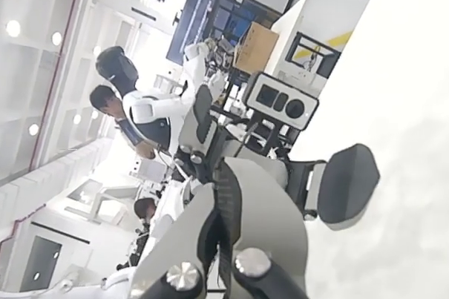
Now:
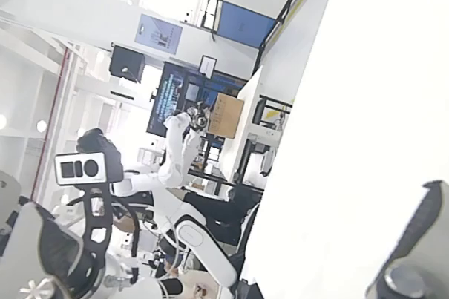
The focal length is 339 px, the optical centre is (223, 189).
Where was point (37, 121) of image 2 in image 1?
[52, 32]
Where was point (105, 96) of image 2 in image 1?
[125, 13]
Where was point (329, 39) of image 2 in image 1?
out of view
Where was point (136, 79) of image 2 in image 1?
out of view
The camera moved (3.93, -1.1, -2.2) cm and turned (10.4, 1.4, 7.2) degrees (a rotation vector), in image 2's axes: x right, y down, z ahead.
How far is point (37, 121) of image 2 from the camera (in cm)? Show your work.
Match in image 1: (52, 32)
Lens distortion: small
With the camera's turn undone = (52, 32) rotated by (-10.4, -1.4, -7.2) degrees = (38, 122)
Disparity in x = 38 - 37 = 1 px, too small to triangulate
Depth by eye ≈ 545.6 cm
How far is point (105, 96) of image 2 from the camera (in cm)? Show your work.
Match in image 1: (125, 13)
Lens distortion: small
With the camera's turn undone = (125, 13) rotated by (-10.4, -1.4, -7.2) degrees = (107, 97)
Disparity in x = 107 - 105 = 2 px, too small to triangulate
Depth by eye ≈ 542.4 cm
